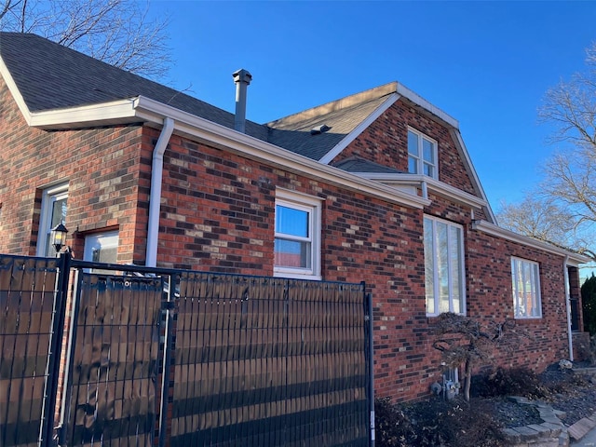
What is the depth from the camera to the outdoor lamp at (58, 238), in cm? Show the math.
Opposite edges: (62, 221), (55, 253)
True size parallel to the image plane ~ 33.2 cm
Apparent size = sqrt((62 - 55)**2 + (253 - 221)**2) = 33 px
Focal length ~ 450 px
Distance = focal length * true size / apparent size = 450 * 33.2 / 33 = 452.7 cm
